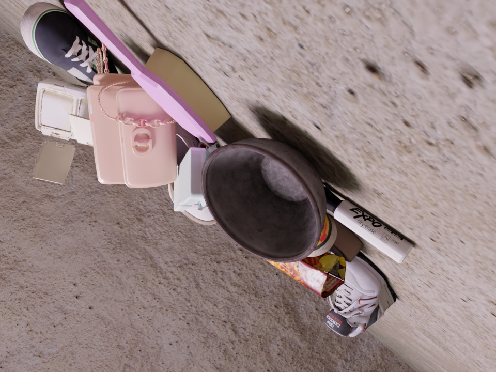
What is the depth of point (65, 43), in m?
0.742
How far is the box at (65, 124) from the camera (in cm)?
83.9
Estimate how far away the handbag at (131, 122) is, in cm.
70.7
